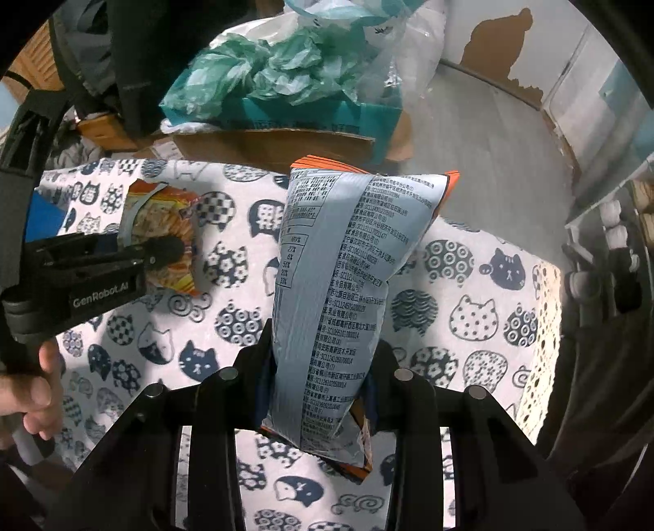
<question>The surface at [511, 380] is further than the surface at [273, 419] by how much? Say it as you would aloud.</question>
<answer>fifty-eight millimetres</answer>
<question>The surface at [240, 215] is further than the surface at [187, 391] by how much? Say it as you would aloud.</question>
<answer>one hundred twenty-eight millimetres</answer>
<question>The surface at [498, 290] is further than the surface at [201, 415] by how much? Say it as you would aloud.</question>
<answer>one hundred two millimetres</answer>
<question>Can you measure the surface at [498, 290] to the surface at [273, 419]? Say it as you would aloud.</question>
<answer>one hundred seventy-eight millimetres</answer>
<question>Tell me the distance between the camera and the surface at [506, 276]. Say it as you would aloud.</question>
<answer>one hundred fifty-seven millimetres</answer>
